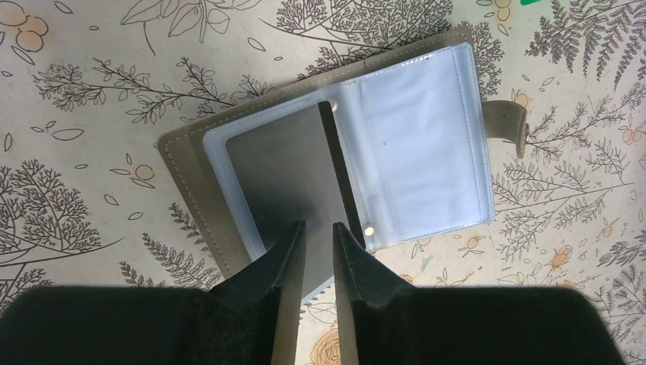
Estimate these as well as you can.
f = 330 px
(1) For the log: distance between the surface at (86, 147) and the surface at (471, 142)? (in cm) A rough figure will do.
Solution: 18
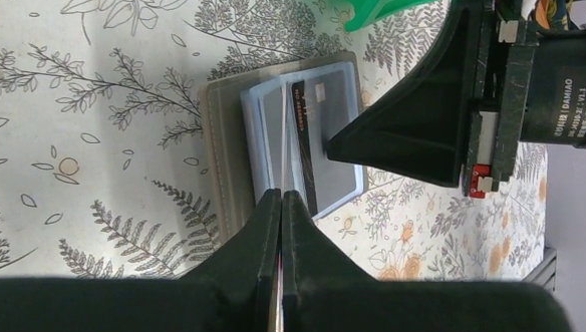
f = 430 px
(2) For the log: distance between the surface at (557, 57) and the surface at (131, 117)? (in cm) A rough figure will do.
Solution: 20
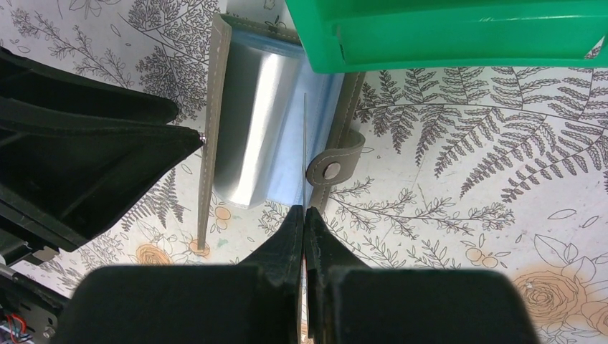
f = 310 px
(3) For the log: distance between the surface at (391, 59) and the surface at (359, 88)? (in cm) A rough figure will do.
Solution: 4
